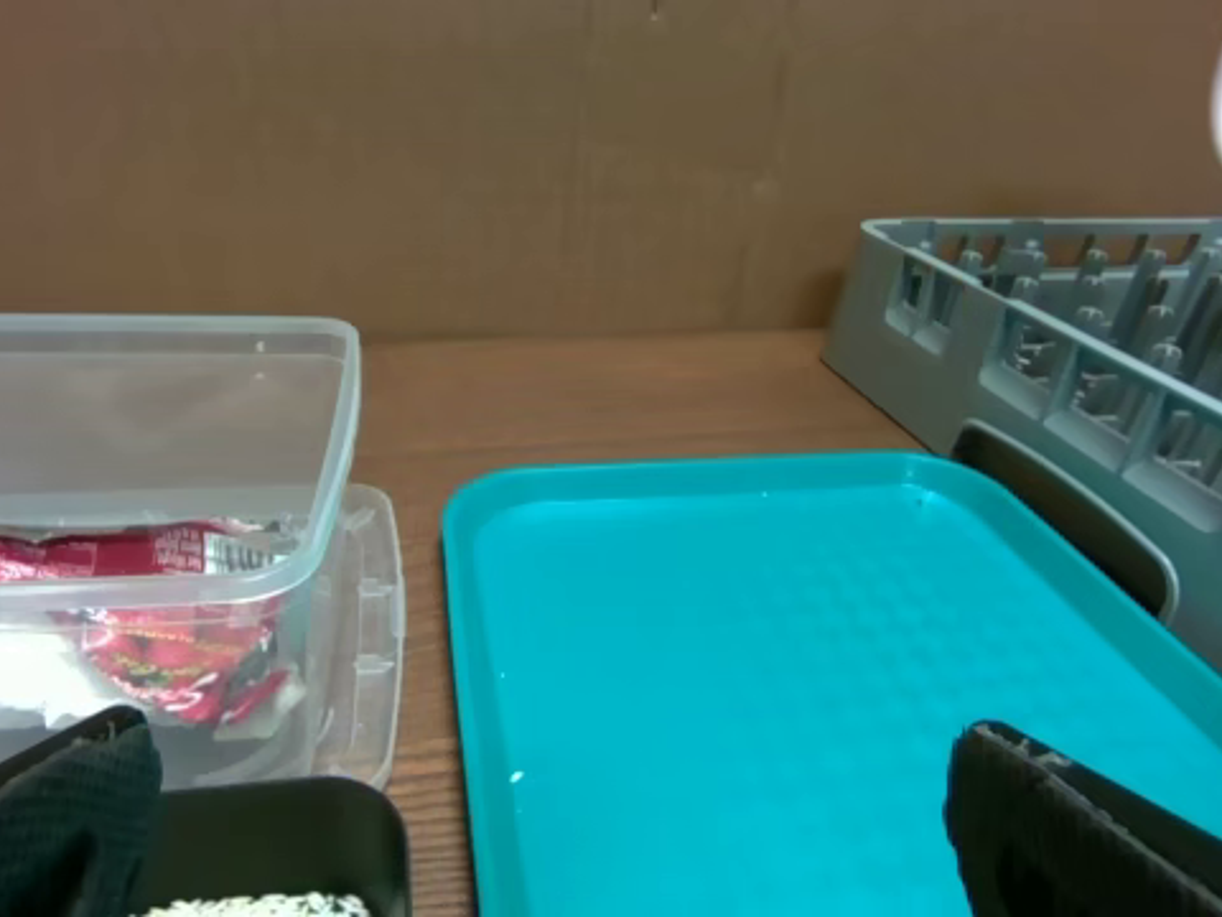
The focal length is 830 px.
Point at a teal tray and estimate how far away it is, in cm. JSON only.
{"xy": [749, 622], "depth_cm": 36.1}
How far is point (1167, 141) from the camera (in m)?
0.666
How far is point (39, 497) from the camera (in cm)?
38.4
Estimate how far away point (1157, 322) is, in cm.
57.1
